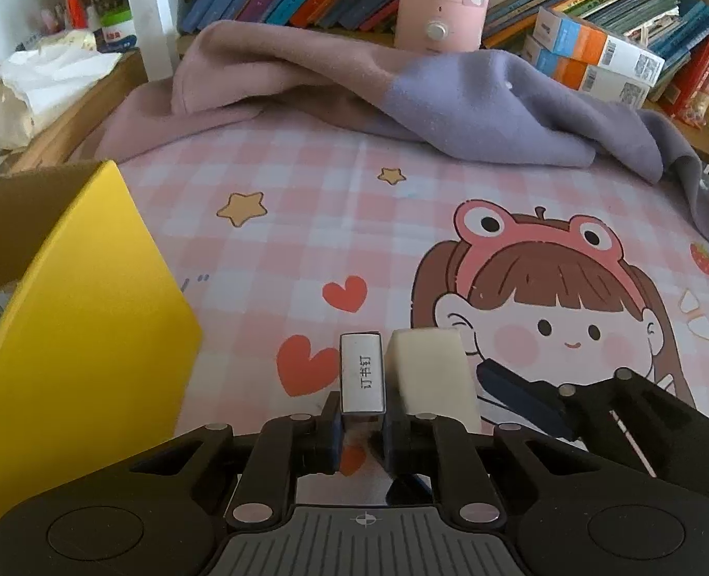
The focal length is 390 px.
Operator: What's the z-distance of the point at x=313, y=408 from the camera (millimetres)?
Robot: The camera is 180 millimetres from the point at x=313, y=408.
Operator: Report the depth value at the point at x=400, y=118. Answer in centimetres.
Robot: I'd estimate 27.1 centimetres.
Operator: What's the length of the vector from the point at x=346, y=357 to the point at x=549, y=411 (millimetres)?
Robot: Around 85 millimetres, point to point.
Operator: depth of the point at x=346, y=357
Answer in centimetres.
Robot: The camera is 12.2 centimetres from the point at x=346, y=357.
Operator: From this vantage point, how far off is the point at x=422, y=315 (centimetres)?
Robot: Somewhere near 21.2 centimetres.
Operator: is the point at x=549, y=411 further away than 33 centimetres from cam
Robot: nope
